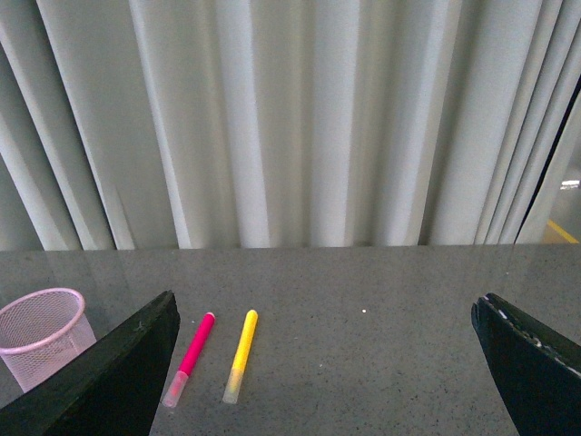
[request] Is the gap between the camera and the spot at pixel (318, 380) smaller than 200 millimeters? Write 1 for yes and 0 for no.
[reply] 0
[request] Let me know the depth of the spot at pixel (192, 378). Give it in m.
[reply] About 0.417 meters.
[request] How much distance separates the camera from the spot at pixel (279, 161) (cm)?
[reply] Close to 61.5 centimeters.
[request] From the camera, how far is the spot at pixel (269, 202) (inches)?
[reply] Approximately 24.7 inches.
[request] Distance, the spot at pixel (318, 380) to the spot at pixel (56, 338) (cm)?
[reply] Approximately 27.5 centimeters.
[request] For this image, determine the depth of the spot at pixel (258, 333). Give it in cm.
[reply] Its depth is about 47.7 centimeters.
